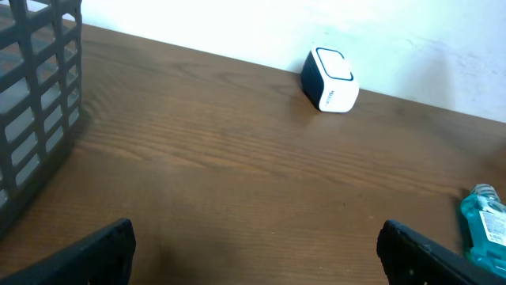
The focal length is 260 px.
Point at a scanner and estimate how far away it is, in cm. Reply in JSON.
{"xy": [330, 79], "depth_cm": 47.2}
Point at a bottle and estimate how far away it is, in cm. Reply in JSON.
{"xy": [483, 226], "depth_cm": 32.4}
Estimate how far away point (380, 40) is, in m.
0.580
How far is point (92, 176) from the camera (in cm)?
25.7
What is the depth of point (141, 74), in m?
0.420
